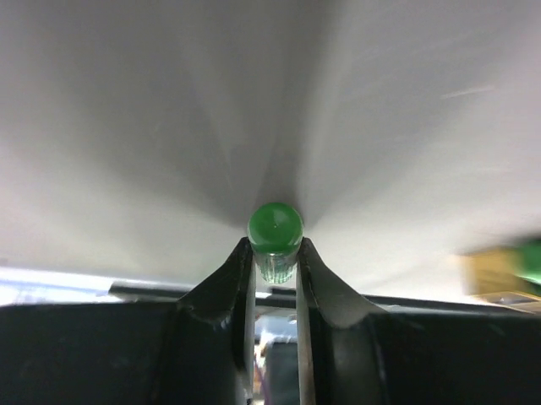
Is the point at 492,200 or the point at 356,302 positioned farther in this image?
the point at 492,200

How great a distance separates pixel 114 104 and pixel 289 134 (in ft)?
0.15

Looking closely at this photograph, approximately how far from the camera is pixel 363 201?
12.2cm

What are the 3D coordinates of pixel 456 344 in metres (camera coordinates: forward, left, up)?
(0.031, -0.017, -0.014)

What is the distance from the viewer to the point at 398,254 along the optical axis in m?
0.18

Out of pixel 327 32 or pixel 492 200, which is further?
pixel 492 200

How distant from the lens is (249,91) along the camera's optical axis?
0.243 ft

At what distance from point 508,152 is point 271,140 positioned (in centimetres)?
6.4

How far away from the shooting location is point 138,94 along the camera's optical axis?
0.254 feet

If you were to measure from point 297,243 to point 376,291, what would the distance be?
18.2 centimetres

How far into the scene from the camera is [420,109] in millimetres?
76

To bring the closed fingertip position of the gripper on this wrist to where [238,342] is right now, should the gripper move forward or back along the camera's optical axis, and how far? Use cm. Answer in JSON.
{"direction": "back", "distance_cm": 5.1}

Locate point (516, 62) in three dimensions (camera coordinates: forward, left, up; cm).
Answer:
(6.2, -4.6, 2.7)

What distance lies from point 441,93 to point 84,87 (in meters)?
0.08

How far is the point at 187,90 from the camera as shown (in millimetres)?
75

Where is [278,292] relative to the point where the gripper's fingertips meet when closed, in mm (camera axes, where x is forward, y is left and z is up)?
(163, -3, -65)

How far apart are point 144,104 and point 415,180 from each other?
0.08 meters

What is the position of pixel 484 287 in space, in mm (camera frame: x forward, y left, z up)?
(160, -103, -41)

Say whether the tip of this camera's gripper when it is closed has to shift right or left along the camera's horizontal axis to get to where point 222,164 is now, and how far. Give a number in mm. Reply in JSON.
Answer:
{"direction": "left", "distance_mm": 17}

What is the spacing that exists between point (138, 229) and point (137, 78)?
11.1 centimetres

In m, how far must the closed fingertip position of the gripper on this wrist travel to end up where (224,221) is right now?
0.03

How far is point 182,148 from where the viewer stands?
0.320 feet

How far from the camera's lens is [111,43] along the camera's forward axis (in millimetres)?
64

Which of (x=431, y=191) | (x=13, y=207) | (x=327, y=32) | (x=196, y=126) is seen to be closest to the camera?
(x=327, y=32)

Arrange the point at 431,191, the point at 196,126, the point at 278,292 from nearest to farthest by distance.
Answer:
the point at 196,126 → the point at 431,191 → the point at 278,292

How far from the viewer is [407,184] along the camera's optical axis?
0.11 metres

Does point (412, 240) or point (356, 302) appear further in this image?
point (412, 240)
